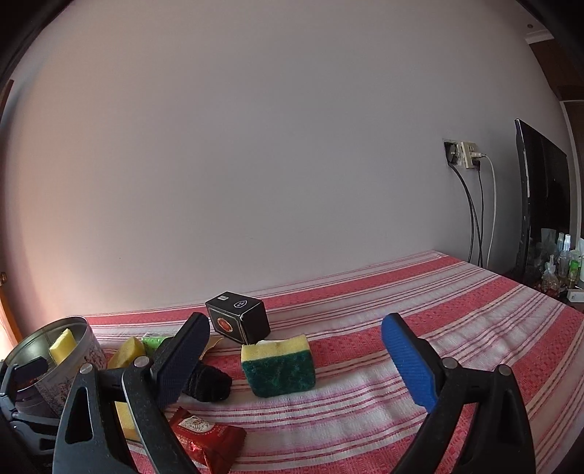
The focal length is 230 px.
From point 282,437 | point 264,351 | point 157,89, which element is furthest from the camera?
point 157,89

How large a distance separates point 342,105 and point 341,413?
1.825ft

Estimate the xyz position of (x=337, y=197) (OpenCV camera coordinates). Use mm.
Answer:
(96, -114, 481)

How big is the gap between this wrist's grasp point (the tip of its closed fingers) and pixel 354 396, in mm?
138

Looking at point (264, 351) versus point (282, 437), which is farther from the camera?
point (264, 351)

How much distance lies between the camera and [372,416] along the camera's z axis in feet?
0.515

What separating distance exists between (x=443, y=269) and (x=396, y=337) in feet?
1.421

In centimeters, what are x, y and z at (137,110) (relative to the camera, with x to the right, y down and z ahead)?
(-37.1, -33.2, 36.3)

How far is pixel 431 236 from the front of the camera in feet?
1.771

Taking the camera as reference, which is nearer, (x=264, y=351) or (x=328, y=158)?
(x=264, y=351)

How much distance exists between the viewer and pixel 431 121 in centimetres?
47.2

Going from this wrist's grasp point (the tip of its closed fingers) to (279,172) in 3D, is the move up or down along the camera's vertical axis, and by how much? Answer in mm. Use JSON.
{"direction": "up", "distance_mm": 198}

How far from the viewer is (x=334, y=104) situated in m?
0.432

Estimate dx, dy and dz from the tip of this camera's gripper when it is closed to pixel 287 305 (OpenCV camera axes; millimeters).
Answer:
(-13, 65, 282)

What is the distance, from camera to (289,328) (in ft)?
1.100

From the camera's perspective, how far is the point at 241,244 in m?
0.474

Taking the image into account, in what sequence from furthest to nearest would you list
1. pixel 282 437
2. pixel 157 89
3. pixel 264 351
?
pixel 157 89, pixel 264 351, pixel 282 437

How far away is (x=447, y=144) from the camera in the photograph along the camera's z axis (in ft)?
1.617

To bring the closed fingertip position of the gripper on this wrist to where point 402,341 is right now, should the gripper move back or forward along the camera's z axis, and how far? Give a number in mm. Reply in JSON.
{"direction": "back", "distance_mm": 46}

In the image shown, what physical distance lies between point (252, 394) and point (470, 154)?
31.87 inches

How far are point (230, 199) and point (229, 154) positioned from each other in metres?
0.097

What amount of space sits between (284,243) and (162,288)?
31.0 cm

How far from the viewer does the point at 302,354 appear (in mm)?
204

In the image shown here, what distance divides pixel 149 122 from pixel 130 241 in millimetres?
282

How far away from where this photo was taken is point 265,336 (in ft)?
1.069

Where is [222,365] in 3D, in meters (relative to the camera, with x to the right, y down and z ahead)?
(-0.094, 0.154, 0.265)
